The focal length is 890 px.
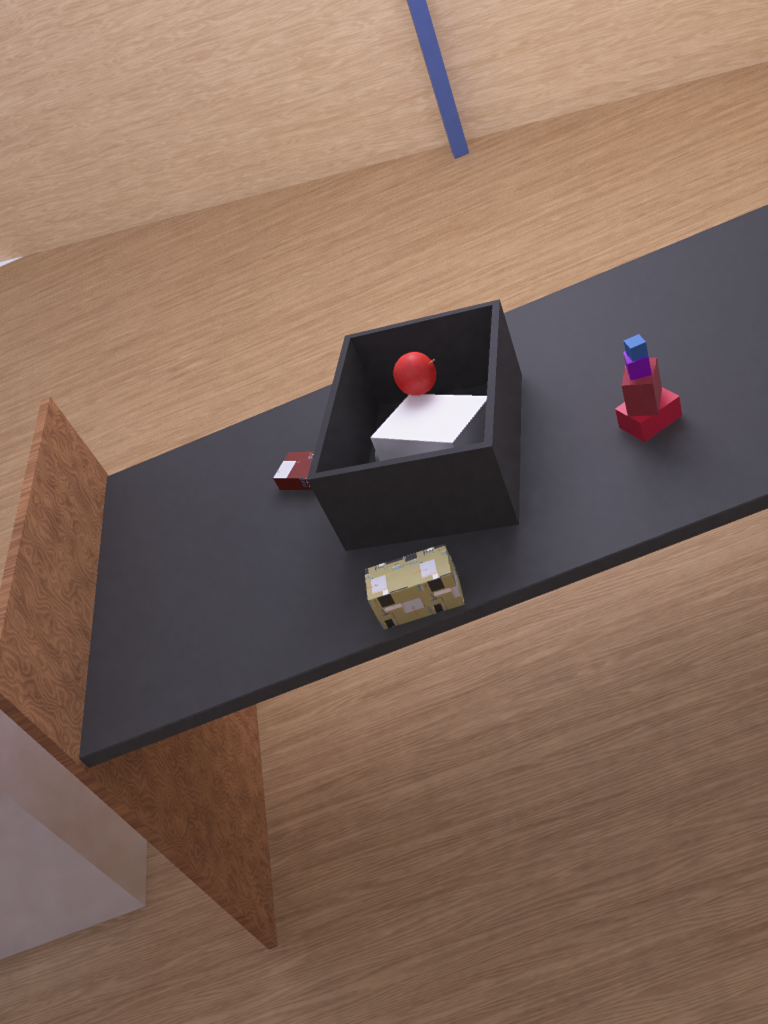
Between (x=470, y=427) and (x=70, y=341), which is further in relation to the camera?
(x=70, y=341)

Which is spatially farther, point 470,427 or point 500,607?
point 470,427

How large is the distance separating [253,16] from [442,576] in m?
3.988

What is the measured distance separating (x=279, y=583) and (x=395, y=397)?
0.470m

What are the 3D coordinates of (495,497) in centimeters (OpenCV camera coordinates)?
(17.3, -2.3, 137.7)

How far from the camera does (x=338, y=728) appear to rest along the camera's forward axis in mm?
2200

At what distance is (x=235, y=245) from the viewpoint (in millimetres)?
4593

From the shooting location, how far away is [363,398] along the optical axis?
168.3 centimetres

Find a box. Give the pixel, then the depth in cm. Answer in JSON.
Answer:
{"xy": [431, 425], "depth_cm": 146.8}

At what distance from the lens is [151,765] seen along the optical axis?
5.292 feet

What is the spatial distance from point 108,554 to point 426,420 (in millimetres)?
700

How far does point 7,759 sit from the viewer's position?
1.736 metres

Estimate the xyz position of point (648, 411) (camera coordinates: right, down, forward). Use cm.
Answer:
(42.4, -16.1, 142.2)

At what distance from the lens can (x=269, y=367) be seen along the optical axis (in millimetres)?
3581

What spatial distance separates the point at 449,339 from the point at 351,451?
285 mm

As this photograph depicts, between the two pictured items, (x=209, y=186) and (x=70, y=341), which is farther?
(x=209, y=186)

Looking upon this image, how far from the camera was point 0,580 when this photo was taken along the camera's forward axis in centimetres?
316.0

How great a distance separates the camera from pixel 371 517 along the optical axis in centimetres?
144.2
